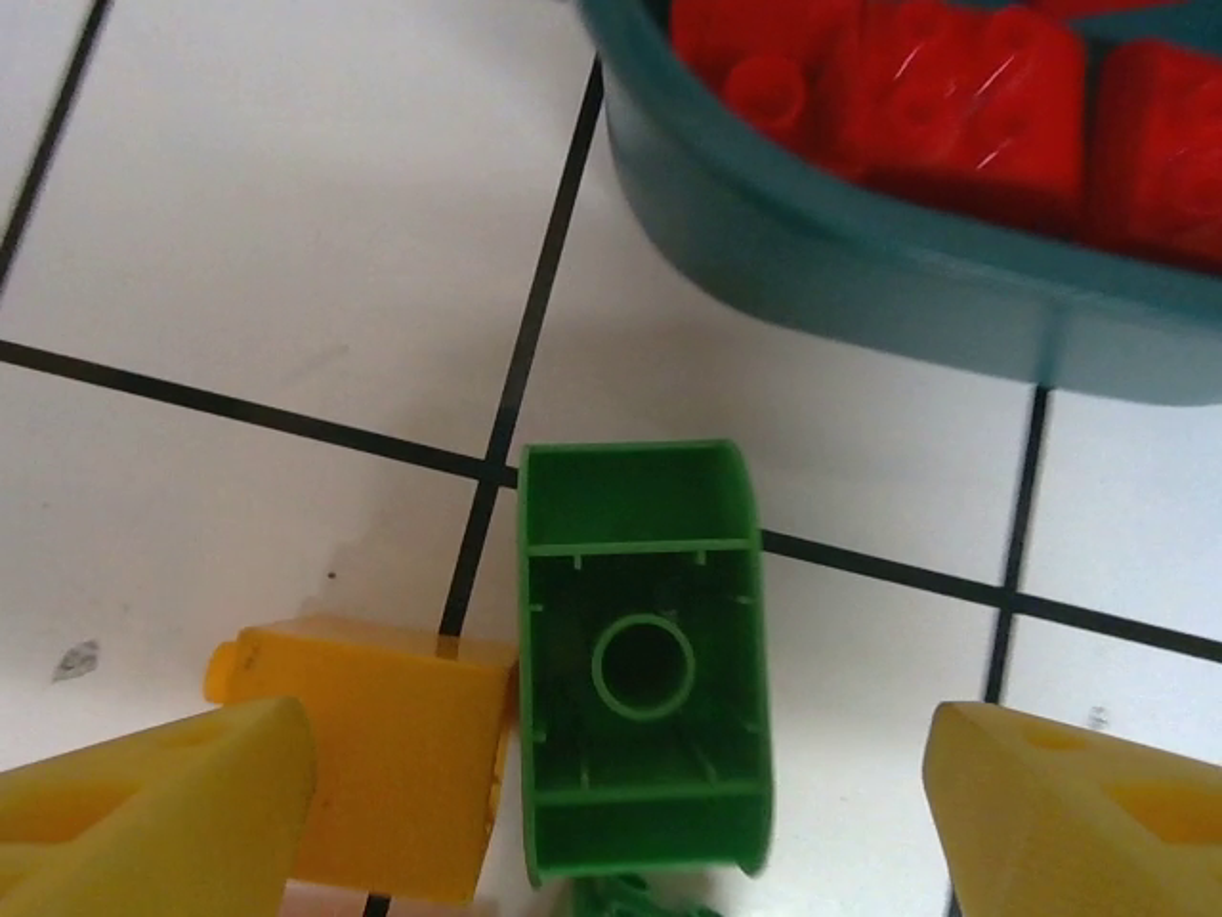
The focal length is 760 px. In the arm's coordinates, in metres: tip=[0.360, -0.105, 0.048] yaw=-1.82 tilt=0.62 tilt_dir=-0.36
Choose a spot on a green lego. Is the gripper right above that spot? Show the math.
Green lego: pixel (648, 660)
Where the gripper would land: (615, 730)
Gap right in the picture ~ 0.004 m
Gap up in the picture ~ 0.008 m
Picture right, in the arm's axes = (cos(yaw), sin(yaw)) = (cos(-1.82), sin(-1.82)) = (-0.247, -0.969)
Picture up, in the arm's axes = (-sin(yaw), cos(yaw)) = (0.969, -0.247)
Move = gap right * picture right + gap up * picture up = 0.004 * (-0.247, -0.969) + 0.008 * (0.969, -0.247) = (0.007, -0.006) m
New position = tip + move = (0.360, -0.105) + (0.007, -0.006) = (0.367, -0.111) m
Length of the move = sqrt(0.007**2 + (-0.006)**2) = 0.009 m
Lined up (within 0.02 m)? 0.009 < 0.02, so yes
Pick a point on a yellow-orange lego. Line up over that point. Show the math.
Yellow-orange lego: pixel (392, 755)
Where the gripper would land: (615, 730)
Gap right in the picture ~ -0.030 m
Gap up in the picture ~ -0.004 m
Picture right, in the arm's axes = (cos(yaw), sin(yaw)) = (cos(-1.82), sin(-1.82)) = (-0.247, -0.969)
Picture up, in the arm's axes = (-sin(yaw), cos(yaw)) = (0.969, -0.247)
Move = gap right * picture right + gap up * picture up = -0.030 * (-0.247, -0.969) + (-0.004) * (0.969, -0.247) = (0.004, 0.030) m
New position = tip + move = (0.360, -0.105) + (0.004, 0.030) = (0.364, -0.075) m
Length of the move = sqrt(0.004**2 + 0.030**2) = 0.030 m
Lined up to begin with (within 0.02 m)? 0.030 >= 0.02, so no
